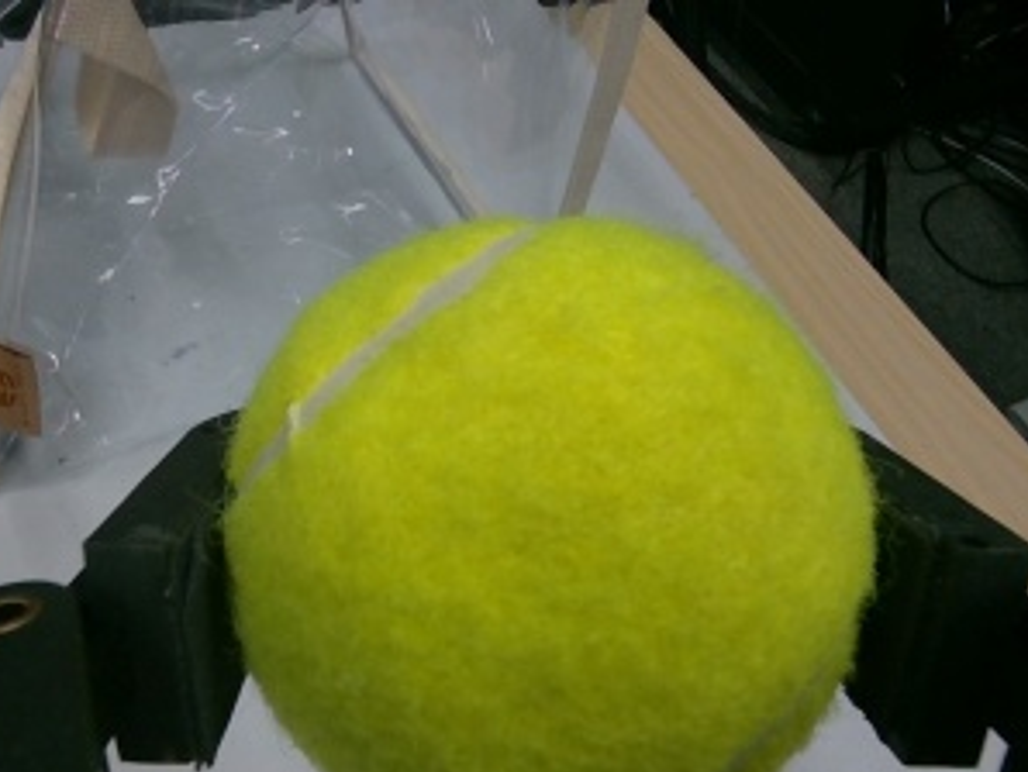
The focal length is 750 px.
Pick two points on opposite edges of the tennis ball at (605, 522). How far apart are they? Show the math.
Physical size ≈ 6.0 cm
Endpoints: (225, 522), (871, 522)
Apparent size = 871 - 225 = 646 px
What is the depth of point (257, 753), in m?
0.24
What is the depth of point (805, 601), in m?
0.06
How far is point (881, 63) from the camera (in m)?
1.36
